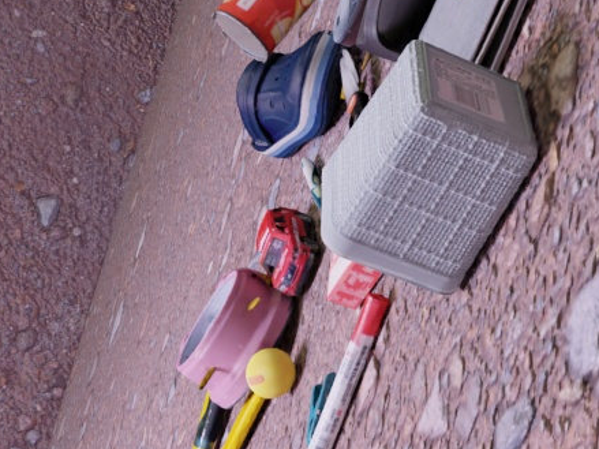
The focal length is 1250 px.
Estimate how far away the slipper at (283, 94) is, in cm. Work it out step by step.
Opposite edges: (329, 31), (263, 154)
True span across the line of sight ≈ 14.1 cm
Span in pixels = sqrt((329 - 263)^2 + (154 - 31)^2) = 140 px
Distance from the camera = focal length * true span / span in pixels = 1250 * 14.1 / 140 = 125.9 cm
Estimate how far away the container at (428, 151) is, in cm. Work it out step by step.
Opposite edges: (487, 69), (366, 267)
True span across the line of sight ≈ 13.5 cm
Span in pixels = sqrt((487 - 366)^2 + (267 - 69)^2) = 232 px
Distance from the camera = focal length * true span / span in pixels = 1250 * 13.5 / 232 = 72.7 cm
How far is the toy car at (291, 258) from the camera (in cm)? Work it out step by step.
Opposite edges: (287, 208), (287, 296)
True span across the line of sight ≈ 7.9 cm
Span in pixels = 296 - 208 = 88 px
Distance from the camera = focal length * true span / span in pixels = 1250 * 7.9 / 88 = 112.2 cm
